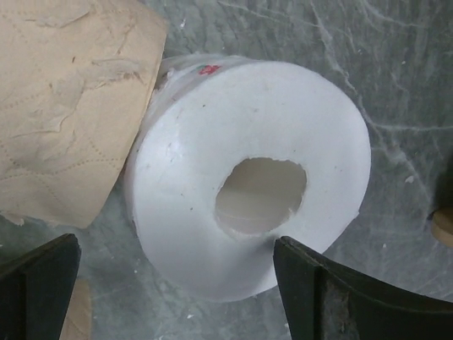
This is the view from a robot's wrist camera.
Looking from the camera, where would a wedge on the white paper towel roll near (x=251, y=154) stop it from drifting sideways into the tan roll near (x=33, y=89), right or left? left
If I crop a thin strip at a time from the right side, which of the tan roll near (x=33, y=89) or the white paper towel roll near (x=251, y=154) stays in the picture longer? the tan roll
